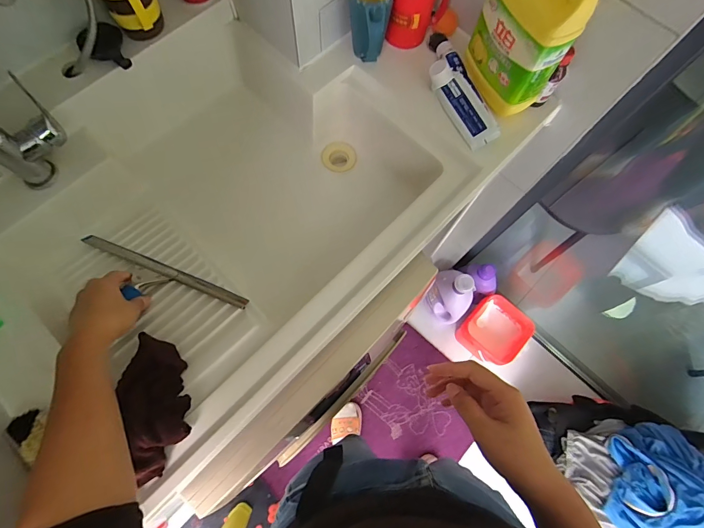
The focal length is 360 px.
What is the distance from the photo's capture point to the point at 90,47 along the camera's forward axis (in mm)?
573

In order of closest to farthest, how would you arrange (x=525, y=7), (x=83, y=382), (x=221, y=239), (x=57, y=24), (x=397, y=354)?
(x=83, y=382), (x=525, y=7), (x=57, y=24), (x=221, y=239), (x=397, y=354)

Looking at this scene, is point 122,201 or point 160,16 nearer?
point 160,16

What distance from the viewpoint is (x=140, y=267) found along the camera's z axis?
59.6 centimetres

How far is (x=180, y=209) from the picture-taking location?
31.70 inches

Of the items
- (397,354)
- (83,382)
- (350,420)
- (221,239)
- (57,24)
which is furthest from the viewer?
(397,354)

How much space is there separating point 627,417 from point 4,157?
1.85m

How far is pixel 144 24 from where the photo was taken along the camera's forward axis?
0.57m

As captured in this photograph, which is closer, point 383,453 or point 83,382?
point 83,382

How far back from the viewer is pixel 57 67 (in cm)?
59.0

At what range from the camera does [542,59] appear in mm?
520

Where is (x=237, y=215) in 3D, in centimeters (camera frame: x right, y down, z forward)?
(-27.4, -11.3, 86.4)

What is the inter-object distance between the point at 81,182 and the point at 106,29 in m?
0.26

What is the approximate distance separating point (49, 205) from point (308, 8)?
54.2 centimetres

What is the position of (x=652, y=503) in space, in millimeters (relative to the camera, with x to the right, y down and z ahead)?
(891, 713, 1080)

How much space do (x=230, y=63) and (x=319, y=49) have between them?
0.21 meters

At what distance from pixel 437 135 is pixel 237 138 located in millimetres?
448

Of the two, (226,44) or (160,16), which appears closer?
(160,16)

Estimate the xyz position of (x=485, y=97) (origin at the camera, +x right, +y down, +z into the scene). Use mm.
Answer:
(234, -290, 648)

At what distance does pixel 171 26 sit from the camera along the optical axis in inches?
25.53

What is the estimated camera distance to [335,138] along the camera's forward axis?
768mm

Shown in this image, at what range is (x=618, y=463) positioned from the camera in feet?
3.82

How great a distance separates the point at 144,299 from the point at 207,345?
0.14m
